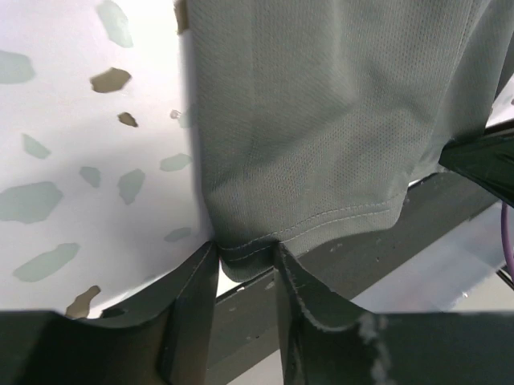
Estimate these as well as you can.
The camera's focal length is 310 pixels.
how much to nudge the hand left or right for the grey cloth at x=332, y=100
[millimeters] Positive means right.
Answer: 37
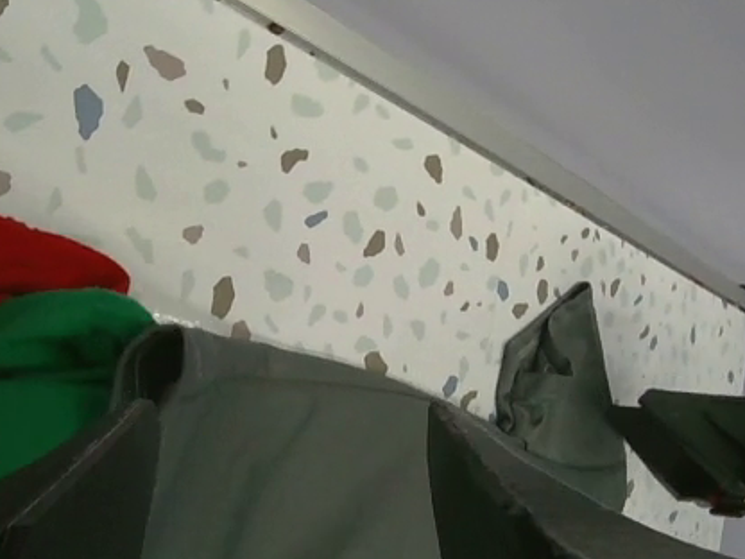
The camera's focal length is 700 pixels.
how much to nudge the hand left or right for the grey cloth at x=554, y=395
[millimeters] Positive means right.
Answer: 177
